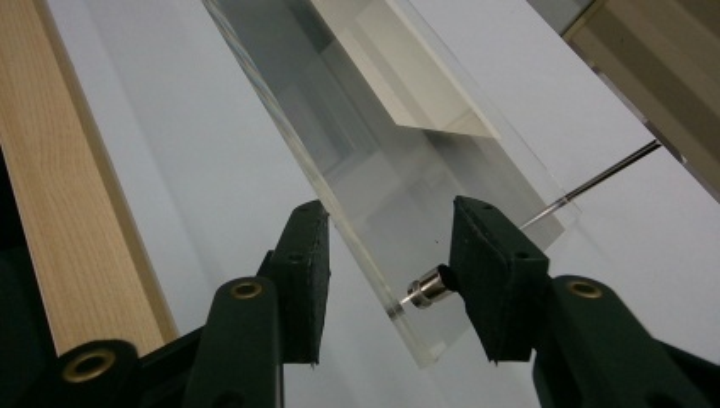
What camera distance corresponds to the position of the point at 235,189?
18.1 cm

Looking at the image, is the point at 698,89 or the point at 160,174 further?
the point at 698,89

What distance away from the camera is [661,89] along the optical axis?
1182 mm

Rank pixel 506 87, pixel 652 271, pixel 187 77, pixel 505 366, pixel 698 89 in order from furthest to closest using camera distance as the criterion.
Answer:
pixel 698 89 > pixel 506 87 > pixel 652 271 > pixel 187 77 > pixel 505 366

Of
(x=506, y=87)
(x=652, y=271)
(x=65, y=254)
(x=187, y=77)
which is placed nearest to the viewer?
(x=65, y=254)

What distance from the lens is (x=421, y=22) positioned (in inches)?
13.07

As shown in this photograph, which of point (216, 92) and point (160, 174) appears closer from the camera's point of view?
point (160, 174)

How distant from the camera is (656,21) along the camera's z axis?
1140 millimetres

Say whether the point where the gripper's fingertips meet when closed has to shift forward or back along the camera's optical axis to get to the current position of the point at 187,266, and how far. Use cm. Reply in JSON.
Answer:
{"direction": "forward", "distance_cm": 4.8}

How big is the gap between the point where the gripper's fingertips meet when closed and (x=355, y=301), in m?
0.07

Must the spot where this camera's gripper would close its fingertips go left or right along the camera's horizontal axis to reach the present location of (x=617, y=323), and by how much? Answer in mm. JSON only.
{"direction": "right", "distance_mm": 32}

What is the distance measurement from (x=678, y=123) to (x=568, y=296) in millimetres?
1513

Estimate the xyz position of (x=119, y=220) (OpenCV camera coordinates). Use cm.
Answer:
(-11.0, 0.8, 16.9)

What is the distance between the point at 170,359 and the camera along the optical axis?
61 mm

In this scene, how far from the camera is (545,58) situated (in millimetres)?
401

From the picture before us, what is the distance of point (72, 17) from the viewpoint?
0.649 ft

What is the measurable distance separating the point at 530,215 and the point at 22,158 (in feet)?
0.93

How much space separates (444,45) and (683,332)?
28.2 centimetres

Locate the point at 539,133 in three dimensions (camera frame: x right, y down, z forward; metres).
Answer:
(0.153, -0.059, 0.312)

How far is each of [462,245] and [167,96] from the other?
0.17 metres

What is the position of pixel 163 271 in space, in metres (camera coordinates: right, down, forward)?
(-0.083, 0.029, 0.156)

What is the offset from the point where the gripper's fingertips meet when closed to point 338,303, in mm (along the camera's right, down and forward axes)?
(-18, 39, 55)

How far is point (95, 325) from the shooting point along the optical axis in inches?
5.75

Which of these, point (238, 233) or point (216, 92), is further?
point (216, 92)

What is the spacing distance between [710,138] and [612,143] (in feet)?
3.75

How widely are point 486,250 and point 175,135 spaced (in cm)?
16.5

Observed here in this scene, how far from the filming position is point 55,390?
5.0 cm
